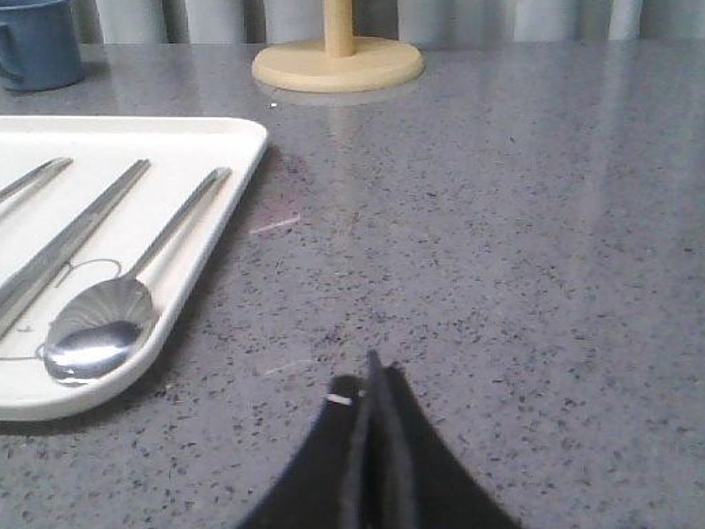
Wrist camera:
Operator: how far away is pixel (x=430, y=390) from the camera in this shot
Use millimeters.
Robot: About 226 mm.
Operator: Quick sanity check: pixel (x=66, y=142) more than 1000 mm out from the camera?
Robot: Nope
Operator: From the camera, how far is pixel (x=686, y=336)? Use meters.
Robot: It's roughly 0.247 m from the lens.
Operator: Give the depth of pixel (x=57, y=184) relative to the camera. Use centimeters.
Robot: Pixel (x=57, y=184) sits about 37.9 cm away.
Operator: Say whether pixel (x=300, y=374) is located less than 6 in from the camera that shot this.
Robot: Nope
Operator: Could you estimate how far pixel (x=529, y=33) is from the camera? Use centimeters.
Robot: Depth: 64.8 cm.
